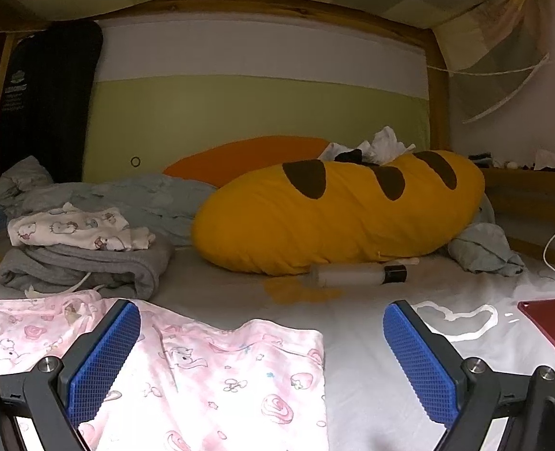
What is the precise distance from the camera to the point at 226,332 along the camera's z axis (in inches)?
12.19

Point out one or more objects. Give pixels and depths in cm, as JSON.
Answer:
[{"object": "gray folded garment", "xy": [85, 267], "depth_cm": 35.6}, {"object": "pants", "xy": [186, 397], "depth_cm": 19.4}, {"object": "yellow bread-shaped pillow", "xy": [334, 215], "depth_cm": 50.5}]

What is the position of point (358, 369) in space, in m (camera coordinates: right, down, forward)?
(0.077, 0.137, 0.248)

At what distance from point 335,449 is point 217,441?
78 mm

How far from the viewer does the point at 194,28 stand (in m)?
0.923

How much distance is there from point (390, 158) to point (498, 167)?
19.31 inches

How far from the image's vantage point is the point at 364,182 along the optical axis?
0.535 metres

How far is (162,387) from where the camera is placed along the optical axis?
19.5cm

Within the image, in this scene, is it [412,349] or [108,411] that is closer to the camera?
[412,349]

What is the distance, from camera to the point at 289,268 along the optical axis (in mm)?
496

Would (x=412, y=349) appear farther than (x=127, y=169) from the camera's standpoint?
No

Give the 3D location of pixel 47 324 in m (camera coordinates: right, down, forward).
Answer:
(-0.268, 0.120, 0.253)

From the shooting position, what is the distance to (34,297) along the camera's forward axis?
307 mm

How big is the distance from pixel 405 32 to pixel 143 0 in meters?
1.104

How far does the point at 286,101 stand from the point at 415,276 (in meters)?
0.807

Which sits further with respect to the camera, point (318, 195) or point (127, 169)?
point (127, 169)

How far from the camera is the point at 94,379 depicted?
6.5 cm

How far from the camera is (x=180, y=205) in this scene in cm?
75.8
